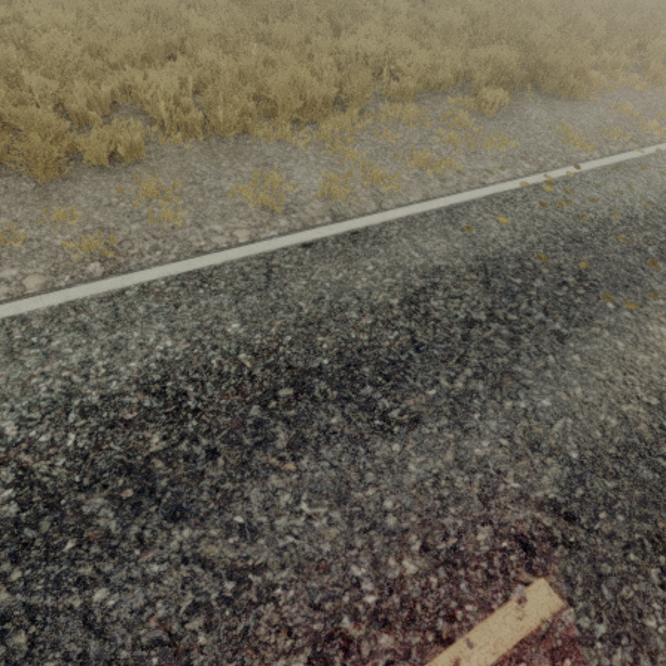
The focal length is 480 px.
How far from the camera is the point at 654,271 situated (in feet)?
17.6

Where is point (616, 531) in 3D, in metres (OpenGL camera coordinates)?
(1.86, -1.32, -3.18)

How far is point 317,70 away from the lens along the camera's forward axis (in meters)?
7.89

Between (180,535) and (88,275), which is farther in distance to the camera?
(88,275)

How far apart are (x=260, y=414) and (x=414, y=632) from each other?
1.63 metres

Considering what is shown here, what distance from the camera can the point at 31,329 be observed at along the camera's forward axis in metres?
3.57

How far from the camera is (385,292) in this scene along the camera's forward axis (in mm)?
4469

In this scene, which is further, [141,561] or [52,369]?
[52,369]

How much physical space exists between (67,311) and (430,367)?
117 inches

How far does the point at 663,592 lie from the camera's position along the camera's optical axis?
2.97 m

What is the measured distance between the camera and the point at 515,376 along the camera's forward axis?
13.0ft

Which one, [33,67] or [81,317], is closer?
[81,317]

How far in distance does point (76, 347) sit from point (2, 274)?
4.32 feet

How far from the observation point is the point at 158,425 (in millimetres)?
3156

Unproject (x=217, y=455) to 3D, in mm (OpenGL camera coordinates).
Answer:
(-765, -813, -3073)

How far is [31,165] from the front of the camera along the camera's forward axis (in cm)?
489

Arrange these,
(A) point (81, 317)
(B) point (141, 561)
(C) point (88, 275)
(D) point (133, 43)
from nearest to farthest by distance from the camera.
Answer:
(B) point (141, 561) < (A) point (81, 317) < (C) point (88, 275) < (D) point (133, 43)

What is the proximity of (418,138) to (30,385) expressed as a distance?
6.08 meters

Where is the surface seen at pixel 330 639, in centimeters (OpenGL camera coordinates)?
(-2, -164, -247)

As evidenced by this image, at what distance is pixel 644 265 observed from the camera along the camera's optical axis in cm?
542

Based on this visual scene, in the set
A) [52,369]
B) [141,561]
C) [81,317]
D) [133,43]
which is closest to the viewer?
[141,561]

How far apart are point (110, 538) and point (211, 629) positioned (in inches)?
30.2

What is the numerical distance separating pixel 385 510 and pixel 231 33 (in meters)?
8.10
